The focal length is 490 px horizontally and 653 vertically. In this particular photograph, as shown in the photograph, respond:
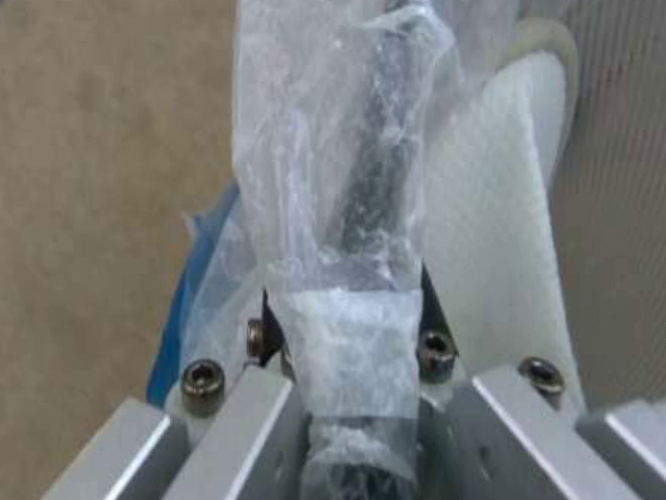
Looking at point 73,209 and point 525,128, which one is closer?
point 525,128

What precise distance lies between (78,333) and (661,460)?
0.429 meters

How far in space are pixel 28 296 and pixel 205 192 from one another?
175 millimetres

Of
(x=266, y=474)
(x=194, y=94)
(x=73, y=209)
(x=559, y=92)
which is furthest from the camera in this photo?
(x=194, y=94)

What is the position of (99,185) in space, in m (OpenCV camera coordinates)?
(-0.230, -0.048, 0.469)

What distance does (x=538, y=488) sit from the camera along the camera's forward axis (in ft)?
0.241

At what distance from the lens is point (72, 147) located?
0.483m

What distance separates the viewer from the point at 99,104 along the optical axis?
507mm

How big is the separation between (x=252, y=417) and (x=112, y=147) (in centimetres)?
47.3

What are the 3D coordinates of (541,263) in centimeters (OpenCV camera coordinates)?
(6.3, 0.3, 15.4)

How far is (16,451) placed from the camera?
368mm

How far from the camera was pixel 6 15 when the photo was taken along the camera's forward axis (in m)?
0.545

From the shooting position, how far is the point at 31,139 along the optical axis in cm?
48.1

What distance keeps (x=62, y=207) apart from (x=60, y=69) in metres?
0.143

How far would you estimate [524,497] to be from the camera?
0.252ft

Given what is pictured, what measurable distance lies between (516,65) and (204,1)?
1.688ft

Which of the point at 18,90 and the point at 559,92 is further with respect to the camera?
the point at 18,90

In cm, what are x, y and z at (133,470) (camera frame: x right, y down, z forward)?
(-2.9, 2.4, 6.9)

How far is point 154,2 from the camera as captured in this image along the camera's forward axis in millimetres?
576

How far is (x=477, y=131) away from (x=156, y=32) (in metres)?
0.501

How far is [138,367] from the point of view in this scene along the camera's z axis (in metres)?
0.405

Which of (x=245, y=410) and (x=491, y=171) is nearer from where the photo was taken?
(x=245, y=410)

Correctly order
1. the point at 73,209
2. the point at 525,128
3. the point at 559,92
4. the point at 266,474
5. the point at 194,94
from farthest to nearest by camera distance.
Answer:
1. the point at 194,94
2. the point at 73,209
3. the point at 559,92
4. the point at 525,128
5. the point at 266,474
